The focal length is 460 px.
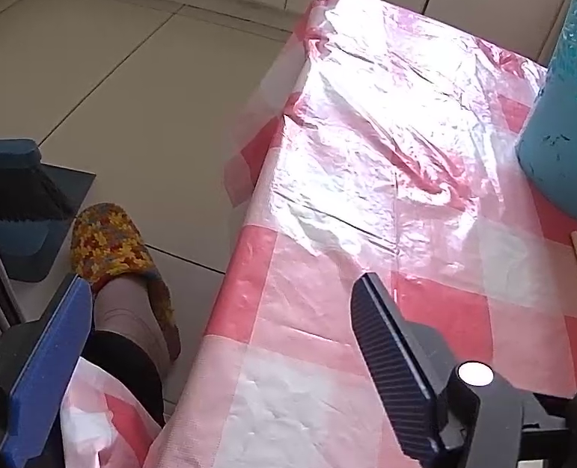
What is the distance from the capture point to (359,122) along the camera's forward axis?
0.913 feet

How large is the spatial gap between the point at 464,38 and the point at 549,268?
11.57 inches

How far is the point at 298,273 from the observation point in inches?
7.65

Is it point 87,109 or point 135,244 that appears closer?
point 135,244

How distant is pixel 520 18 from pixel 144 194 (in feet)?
3.476

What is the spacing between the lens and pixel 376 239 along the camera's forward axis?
0.220 metres

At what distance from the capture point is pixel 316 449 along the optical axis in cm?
14.7

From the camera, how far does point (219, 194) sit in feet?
2.675

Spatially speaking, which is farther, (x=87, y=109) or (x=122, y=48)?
(x=122, y=48)

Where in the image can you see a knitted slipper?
[114,253]

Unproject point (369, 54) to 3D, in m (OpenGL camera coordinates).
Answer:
(0.067, 0.139, -0.342)

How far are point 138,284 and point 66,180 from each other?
309 mm

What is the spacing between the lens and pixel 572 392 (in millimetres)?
188

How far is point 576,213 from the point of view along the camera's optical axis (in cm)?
27.9

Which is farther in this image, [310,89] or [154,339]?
[154,339]

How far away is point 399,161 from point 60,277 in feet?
1.734

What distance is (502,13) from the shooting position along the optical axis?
3.420ft

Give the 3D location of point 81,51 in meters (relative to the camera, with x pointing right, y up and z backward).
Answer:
(-0.502, 0.441, -0.984)
